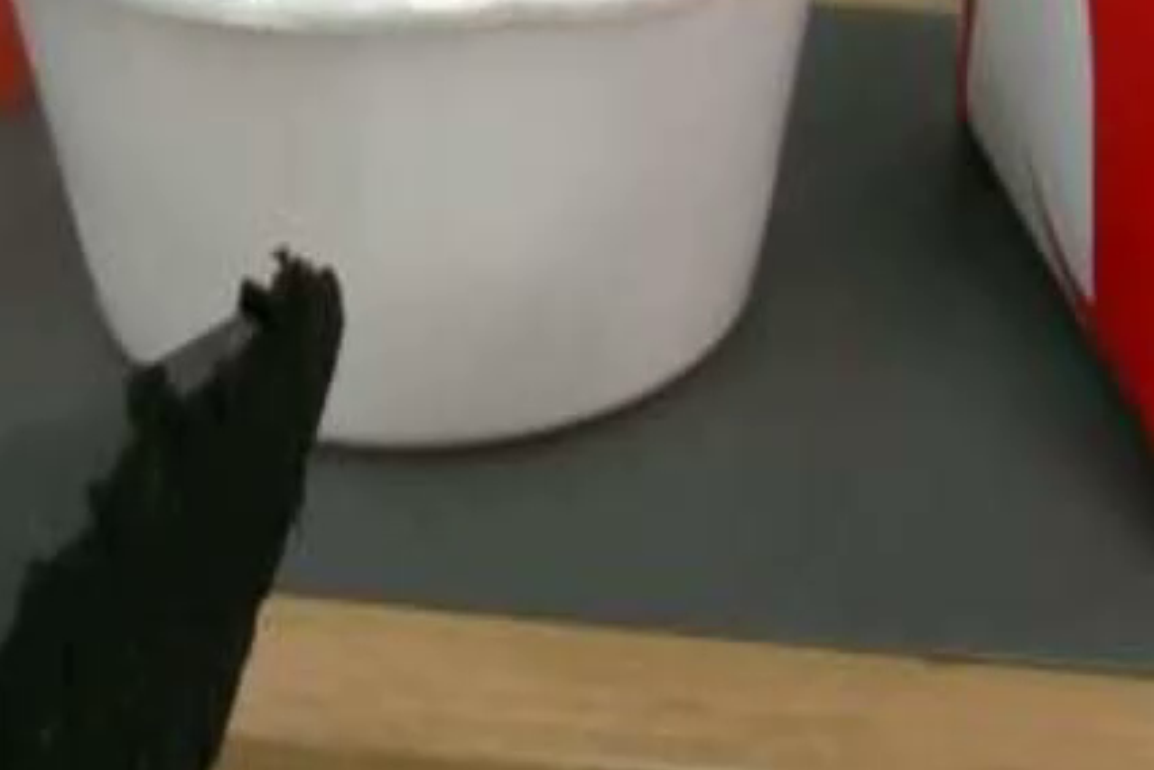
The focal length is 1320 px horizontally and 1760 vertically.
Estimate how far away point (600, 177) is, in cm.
30.8
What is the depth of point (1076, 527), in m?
0.33
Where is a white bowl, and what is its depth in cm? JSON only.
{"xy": [451, 36], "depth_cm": 27.9}
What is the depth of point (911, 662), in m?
0.29
